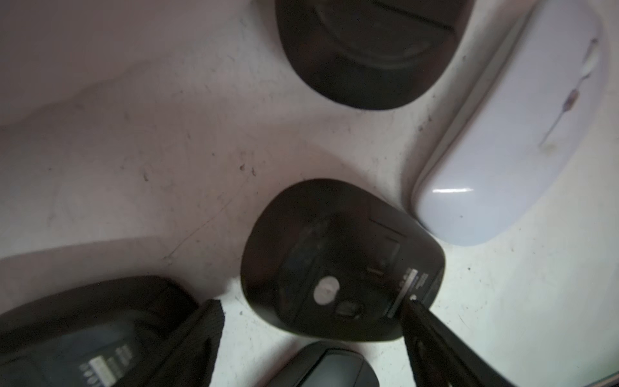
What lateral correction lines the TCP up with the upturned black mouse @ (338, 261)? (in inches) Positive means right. +0.4
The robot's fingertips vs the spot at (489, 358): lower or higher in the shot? higher
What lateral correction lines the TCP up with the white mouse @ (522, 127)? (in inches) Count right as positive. +3.5
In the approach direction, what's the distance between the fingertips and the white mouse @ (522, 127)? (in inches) 1.1
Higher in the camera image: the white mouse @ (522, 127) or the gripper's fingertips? the white mouse @ (522, 127)
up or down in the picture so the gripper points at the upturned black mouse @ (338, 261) up
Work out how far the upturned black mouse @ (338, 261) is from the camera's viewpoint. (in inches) 3.0
